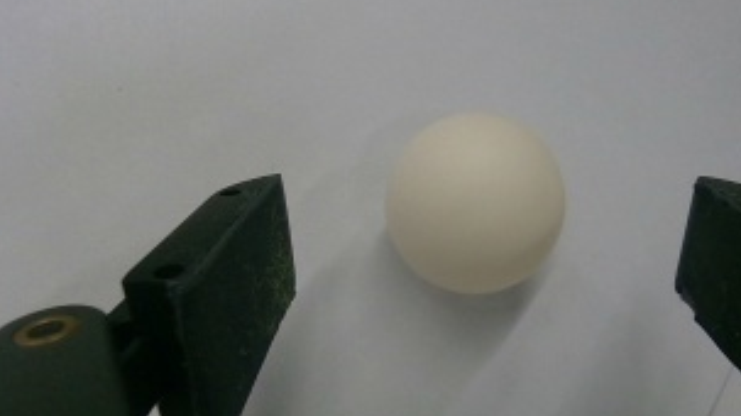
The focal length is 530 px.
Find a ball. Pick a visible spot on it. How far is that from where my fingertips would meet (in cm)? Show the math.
Where the fingertips would meet: pixel (475, 231), depth: about 10.8 cm
Ball: pixel (478, 204), depth: about 10.3 cm
Forward = object depth - fingertip depth = 10.3 - 10.8 = -0.5 cm
Right of the fingertips: about 0.0 cm
Down from the fingertips: about -0.5 cm
Distance = sqrt(forward^2 + right^2 + down^2) = sqrt((-0.5)^2 + 0.0^2 + (-0.5)^2) = 0.7 cm
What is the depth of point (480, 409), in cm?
12.0
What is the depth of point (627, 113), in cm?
17.1
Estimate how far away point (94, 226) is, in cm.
11.9
